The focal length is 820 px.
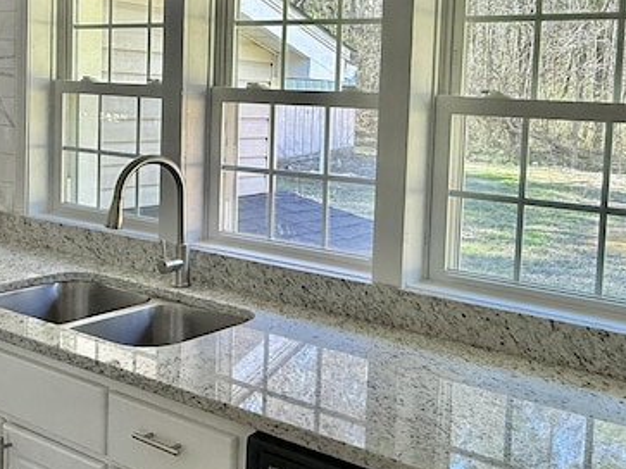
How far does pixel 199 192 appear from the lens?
263 centimetres

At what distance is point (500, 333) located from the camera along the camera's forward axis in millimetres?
1951

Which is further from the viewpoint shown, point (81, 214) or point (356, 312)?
point (81, 214)

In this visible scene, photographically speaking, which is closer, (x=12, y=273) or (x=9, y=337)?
(x=9, y=337)

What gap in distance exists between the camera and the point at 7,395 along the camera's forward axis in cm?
205

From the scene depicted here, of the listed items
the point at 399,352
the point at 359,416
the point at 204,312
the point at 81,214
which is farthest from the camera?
the point at 81,214

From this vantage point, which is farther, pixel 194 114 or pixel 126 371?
pixel 194 114

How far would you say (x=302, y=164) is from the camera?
246 centimetres

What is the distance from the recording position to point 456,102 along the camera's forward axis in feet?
6.84

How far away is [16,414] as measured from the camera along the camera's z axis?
204cm

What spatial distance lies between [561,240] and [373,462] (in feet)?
2.81

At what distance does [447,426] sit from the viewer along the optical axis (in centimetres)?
150

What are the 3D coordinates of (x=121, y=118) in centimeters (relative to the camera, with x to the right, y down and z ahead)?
(-68, -42, 291)

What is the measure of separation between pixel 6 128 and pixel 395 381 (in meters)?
2.01

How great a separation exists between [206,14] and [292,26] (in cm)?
32

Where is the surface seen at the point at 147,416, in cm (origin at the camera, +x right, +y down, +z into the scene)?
(-35, 38, 175)

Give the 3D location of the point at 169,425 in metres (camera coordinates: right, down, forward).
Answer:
(-0.29, 0.39, 1.71)

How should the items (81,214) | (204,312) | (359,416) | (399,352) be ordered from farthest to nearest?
(81,214), (204,312), (399,352), (359,416)

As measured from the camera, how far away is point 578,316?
1.89 m

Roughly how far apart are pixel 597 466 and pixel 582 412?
0.24 metres

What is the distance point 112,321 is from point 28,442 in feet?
1.25

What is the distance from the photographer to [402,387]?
5.57 feet

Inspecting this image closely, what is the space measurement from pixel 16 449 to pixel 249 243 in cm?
89
